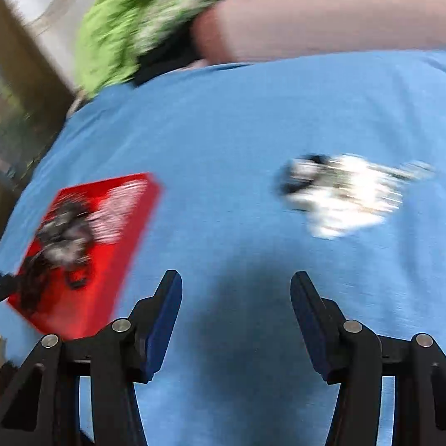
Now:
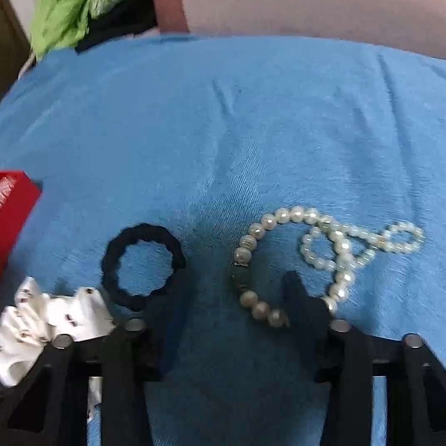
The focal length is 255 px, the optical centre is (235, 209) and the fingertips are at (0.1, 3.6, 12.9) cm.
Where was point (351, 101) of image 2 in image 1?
[374, 100]
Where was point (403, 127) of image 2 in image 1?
[411, 112]
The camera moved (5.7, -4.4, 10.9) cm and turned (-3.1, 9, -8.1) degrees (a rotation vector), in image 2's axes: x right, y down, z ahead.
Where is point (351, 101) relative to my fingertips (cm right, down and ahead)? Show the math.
Match in image 1: (374, 100)
Lens distortion: too large to triangulate
Depth by eye ≈ 19.8 cm
Right of the camera ≈ 10.4 cm
Down from the camera ≈ -9.8 cm
Offset = (right, down, depth) - fingertips = (10.4, -9.8, 19.8) - (0.1, 3.6, 12.9) = (10.3, -13.4, 6.9) cm
Would the fingertips close on that exact spot? no
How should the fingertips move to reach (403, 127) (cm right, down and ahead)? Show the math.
Match in image 1: (411, 112)
Lens distortion: too large to triangulate
Depth by eye ≈ 17.1 cm
Right of the camera ≈ 14.1 cm
Down from the camera ≈ -6.9 cm
Offset = (right, down, depth) - fingertips = (14.1, -6.9, 17.1) - (0.1, 3.6, 12.9) = (14.0, -10.5, 4.2) cm
Would the fingertips close on that exact spot? no
